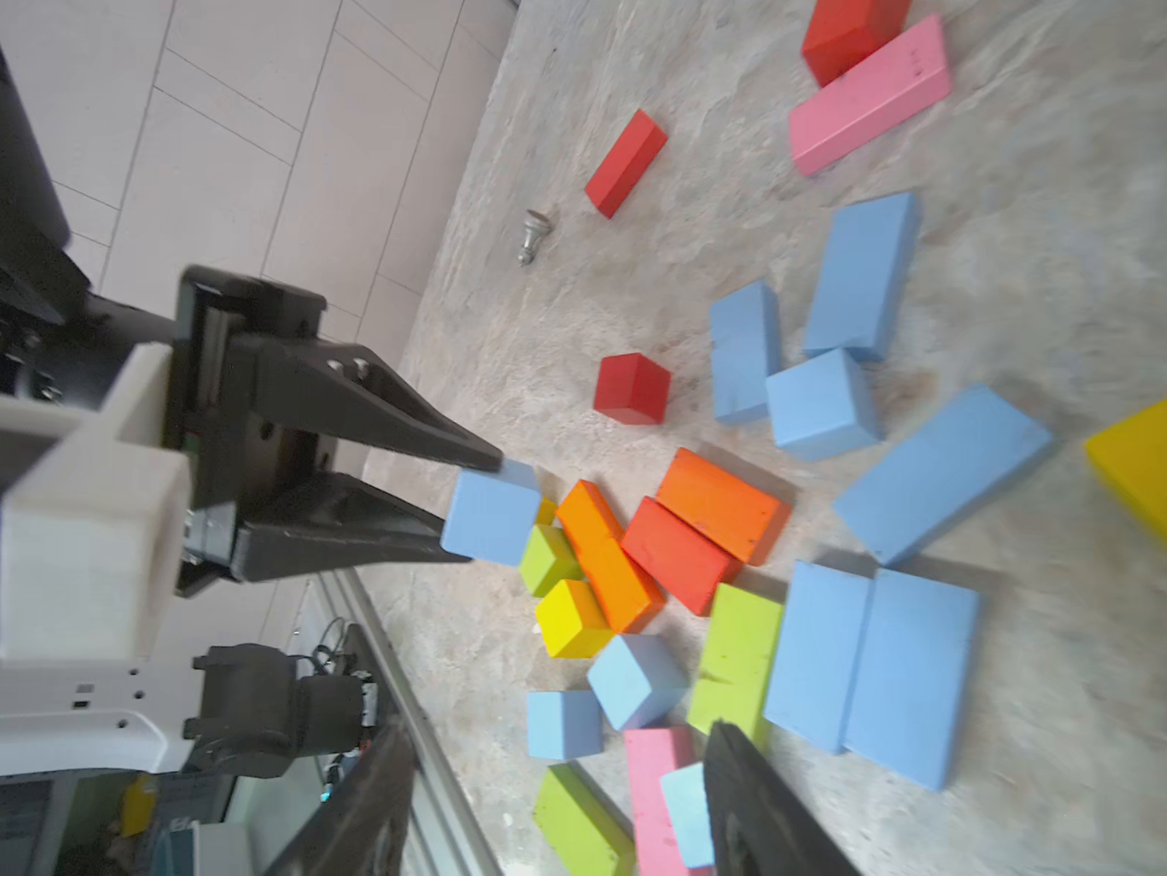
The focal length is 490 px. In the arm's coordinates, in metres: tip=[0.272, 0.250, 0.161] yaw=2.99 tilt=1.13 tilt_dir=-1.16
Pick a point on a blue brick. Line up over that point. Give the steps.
Blue brick: at (922, 618)
Spot straight below the gripper: (840, 720)
Error right in the image ≈ 0.033 m
Error up in the image ≈ 0.029 m
Image right, in the arm's axes = (cos(yaw), sin(yaw)) = (cos(2.99), sin(2.99)) = (-0.989, 0.151)
Image up, in the arm's axes = (-sin(yaw), cos(yaw)) = (-0.151, -0.989)
Move = error right · image right + error up · image up = 0.033 · (-0.989, 0.151) + 0.029 · (-0.151, -0.989) = (-0.037, -0.024) m
Target = tip + move = (0.272, 0.250) + (-0.037, -0.024) = (0.235, 0.226) m
Distance to move = √((-0.037)² + (-0.024)²) = 0.044 m
Lined up before the move (within 0.02 m)? 0.044 ≥ 0.02, so no
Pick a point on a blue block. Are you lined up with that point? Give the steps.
Blue block: at (980, 439)
Spot straight below the gripper: (840, 720)
Error right in the image ≈ 0.063 m
Error up in the image ≈ 0.080 m
Image right, in the arm's axes = (cos(yaw), sin(yaw)) = (cos(2.99), sin(2.99)) = (-0.989, 0.151)
Image up, in the arm's axes = (-sin(yaw), cos(yaw)) = (-0.151, -0.989)
Move = error right · image right + error up · image up = 0.063 · (-0.989, 0.151) + 0.080 · (-0.151, -0.989) = (-0.074, -0.070) m
Target = tip + move = (0.272, 0.250) + (-0.074, -0.070) = (0.198, 0.180) m
Distance to move = √((-0.074)² + (-0.070)²) = 0.102 m
Lined up (within 0.02 m)? 0.102 ≥ 0.02, so no
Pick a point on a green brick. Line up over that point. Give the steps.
Green brick: at (547, 563)
Spot straight below the gripper: (840, 720)
Error right in the image ≈ -0.144 m
Error up in the image ≈ 0.072 m
Image right, in the arm's axes = (cos(yaw), sin(yaw)) = (cos(2.99), sin(2.99)) = (-0.989, 0.151)
Image up, in the arm's axes = (-sin(yaw), cos(yaw)) = (-0.151, -0.989)
Move = error right · image right + error up · image up = -0.144 · (-0.989, 0.151) + 0.072 · (-0.151, -0.989) = (0.132, -0.093) m
Target = tip + move = (0.272, 0.250) + (0.132, -0.093) = (0.404, 0.157) m
Distance to move = √(0.132² + (-0.093)²) = 0.161 m
Lined up before the move (within 0.02 m)? 0.161 ≥ 0.02, so no
